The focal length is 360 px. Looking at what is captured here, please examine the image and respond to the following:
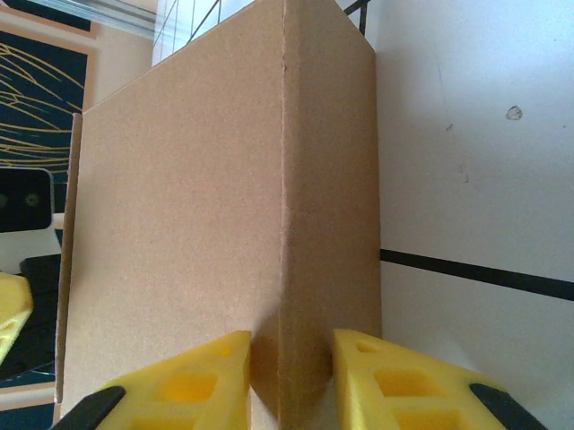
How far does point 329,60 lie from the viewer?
10.3cm

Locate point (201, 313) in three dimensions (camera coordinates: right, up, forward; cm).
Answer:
(-2.5, -2.8, 10.6)

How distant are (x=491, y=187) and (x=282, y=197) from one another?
0.182 feet

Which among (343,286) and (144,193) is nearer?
(343,286)

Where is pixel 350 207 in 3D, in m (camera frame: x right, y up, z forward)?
(0.019, 0.003, 0.106)

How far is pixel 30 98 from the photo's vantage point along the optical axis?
65.8 cm

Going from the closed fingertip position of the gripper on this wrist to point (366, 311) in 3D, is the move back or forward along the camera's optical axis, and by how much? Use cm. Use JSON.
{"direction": "forward", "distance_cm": 2.1}

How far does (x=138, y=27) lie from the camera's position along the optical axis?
0.727 m

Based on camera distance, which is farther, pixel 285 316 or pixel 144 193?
pixel 144 193

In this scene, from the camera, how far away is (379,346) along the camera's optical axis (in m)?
0.079

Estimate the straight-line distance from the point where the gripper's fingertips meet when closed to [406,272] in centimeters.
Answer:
4.6

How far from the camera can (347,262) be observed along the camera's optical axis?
0.335 ft

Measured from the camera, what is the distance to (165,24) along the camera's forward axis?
1.846 ft

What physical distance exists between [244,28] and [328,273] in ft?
0.249

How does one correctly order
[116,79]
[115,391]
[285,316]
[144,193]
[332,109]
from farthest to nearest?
[116,79] > [144,193] > [332,109] > [285,316] > [115,391]

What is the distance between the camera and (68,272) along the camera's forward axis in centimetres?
17.9

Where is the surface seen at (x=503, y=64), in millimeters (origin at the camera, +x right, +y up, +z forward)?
(57, 41, 92)

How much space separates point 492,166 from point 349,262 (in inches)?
1.82

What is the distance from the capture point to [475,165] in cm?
9.7

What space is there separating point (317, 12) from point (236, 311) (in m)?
0.086

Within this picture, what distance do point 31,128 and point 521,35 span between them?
79.8 centimetres

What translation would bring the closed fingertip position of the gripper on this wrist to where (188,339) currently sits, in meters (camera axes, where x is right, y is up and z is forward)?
(-0.032, -0.003, 0.016)

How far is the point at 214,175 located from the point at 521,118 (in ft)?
0.276

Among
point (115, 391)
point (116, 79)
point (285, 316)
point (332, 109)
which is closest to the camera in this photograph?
point (115, 391)

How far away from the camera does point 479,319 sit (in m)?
0.093

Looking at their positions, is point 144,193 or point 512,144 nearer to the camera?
point 512,144

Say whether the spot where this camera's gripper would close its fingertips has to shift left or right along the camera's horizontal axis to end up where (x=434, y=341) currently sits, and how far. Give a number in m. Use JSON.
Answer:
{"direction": "right", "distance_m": 0.042}
